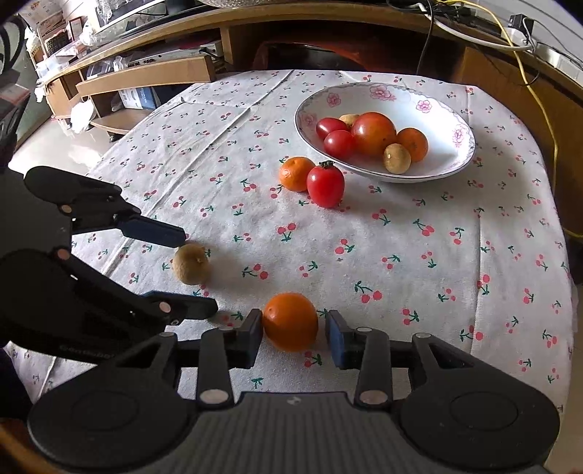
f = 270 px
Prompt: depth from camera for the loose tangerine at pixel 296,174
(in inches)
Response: Approximately 8.4 inches.

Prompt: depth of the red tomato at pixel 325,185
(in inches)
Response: Approximately 7.7 inches.

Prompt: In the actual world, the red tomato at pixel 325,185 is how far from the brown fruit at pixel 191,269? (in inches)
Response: Approximately 4.5 inches.

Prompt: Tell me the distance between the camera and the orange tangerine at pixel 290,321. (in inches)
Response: Approximately 5.1 inches.

